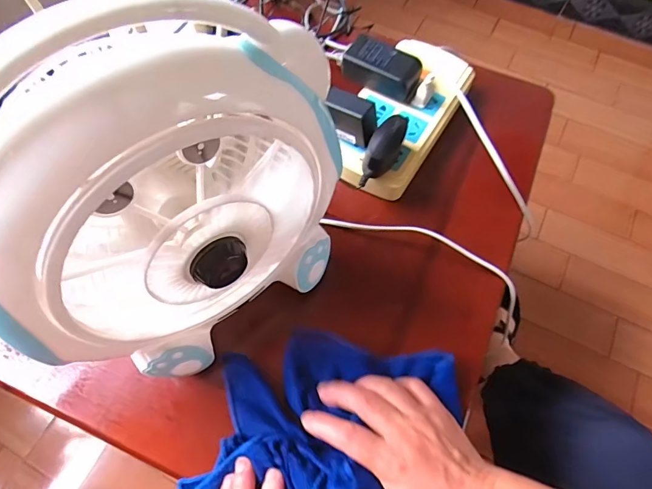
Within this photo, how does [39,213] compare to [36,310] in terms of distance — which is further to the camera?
[36,310]

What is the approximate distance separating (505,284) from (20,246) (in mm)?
399

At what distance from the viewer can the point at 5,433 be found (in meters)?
0.803

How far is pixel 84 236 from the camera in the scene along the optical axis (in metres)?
0.338

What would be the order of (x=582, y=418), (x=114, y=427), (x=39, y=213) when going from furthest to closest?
(x=582, y=418), (x=114, y=427), (x=39, y=213)

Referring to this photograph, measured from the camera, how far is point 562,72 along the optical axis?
1209 mm

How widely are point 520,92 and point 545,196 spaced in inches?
27.48

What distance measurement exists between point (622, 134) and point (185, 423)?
1.333 metres

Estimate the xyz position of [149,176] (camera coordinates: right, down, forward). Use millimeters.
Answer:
(-126, -48, 296)

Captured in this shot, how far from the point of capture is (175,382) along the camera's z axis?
38.1 cm

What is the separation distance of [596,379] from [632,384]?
0.071 m

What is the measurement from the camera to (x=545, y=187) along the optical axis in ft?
3.620

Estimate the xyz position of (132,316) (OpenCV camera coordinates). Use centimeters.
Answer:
(-13.4, 5.0, 28.8)

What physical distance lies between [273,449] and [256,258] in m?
0.152

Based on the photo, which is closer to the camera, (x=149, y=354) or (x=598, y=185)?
(x=149, y=354)

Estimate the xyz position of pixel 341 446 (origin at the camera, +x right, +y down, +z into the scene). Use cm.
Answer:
(1.2, 15.3, 31.3)

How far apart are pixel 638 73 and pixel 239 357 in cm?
140.3

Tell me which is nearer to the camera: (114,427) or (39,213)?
(39,213)

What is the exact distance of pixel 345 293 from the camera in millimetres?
448

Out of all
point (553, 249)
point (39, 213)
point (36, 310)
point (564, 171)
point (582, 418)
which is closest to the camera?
point (39, 213)

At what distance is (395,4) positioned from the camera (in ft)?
4.263

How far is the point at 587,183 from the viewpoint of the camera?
1.047 m

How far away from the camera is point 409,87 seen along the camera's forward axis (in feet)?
1.475
